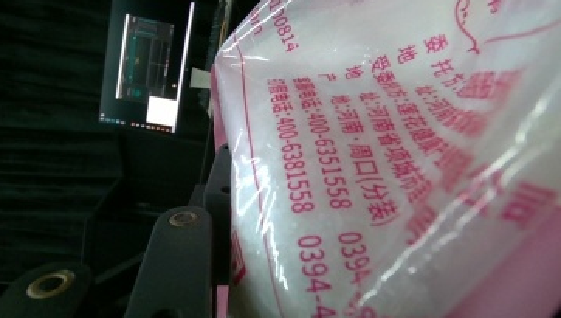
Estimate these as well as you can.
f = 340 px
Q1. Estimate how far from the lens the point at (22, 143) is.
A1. 204.9 centimeters

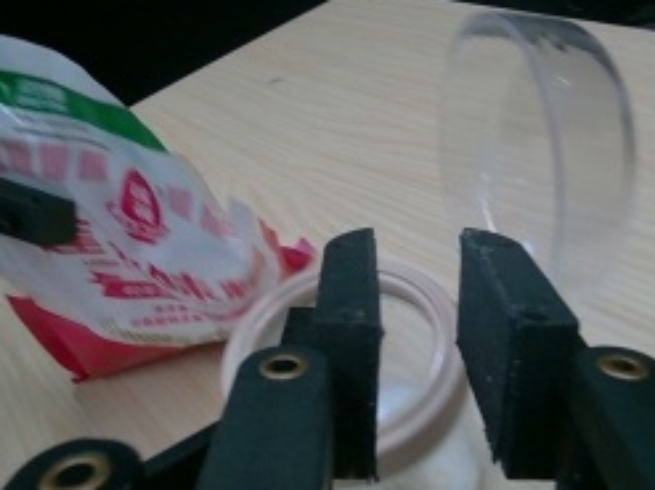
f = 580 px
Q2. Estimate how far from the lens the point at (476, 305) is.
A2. 9.0 centimeters

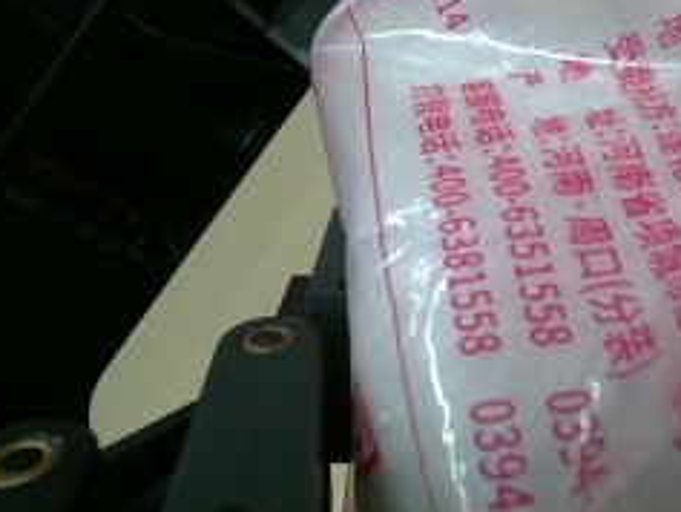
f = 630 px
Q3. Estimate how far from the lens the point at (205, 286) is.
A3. 48.1 centimeters

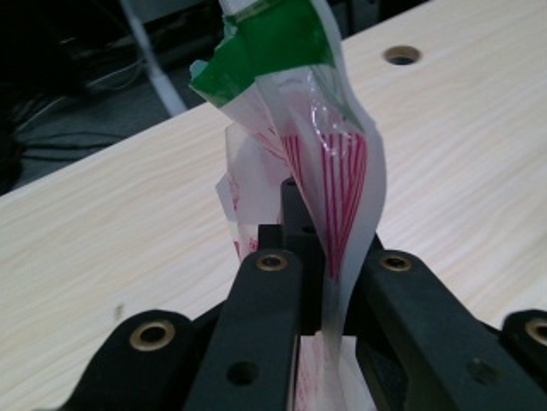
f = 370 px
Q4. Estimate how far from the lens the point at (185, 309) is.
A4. 31.4 centimeters

